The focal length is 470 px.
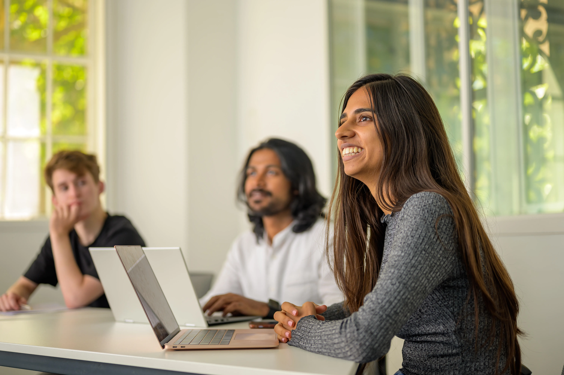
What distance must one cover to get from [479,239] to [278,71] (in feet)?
8.66

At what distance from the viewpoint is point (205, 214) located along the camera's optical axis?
3611 millimetres

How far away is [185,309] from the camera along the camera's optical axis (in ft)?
4.46

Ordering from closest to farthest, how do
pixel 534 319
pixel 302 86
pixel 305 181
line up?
pixel 534 319 < pixel 305 181 < pixel 302 86

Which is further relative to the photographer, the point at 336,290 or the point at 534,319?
the point at 336,290

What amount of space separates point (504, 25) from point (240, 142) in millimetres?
2315

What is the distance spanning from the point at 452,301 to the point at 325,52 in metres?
2.27

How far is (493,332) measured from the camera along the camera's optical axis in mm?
1031

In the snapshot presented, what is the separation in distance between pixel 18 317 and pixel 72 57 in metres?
2.66

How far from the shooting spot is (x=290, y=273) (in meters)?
2.14

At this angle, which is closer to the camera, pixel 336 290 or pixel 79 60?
pixel 336 290

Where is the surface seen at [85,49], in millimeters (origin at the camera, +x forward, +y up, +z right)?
(3711, 1100, -1565)

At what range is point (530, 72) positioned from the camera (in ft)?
5.80

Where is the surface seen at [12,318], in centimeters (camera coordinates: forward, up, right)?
(153, -43, -88)

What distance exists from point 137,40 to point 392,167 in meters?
3.13

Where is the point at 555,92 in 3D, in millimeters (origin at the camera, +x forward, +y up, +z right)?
(1664, 341, 976)

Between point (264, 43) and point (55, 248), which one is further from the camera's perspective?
point (264, 43)

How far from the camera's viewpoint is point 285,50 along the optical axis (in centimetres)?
340

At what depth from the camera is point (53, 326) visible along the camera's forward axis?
1370 mm

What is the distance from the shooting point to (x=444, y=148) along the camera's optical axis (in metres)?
1.16

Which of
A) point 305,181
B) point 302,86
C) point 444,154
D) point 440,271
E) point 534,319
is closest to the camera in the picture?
point 440,271

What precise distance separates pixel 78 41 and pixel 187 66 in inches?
36.3

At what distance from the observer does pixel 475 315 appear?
1.01 m
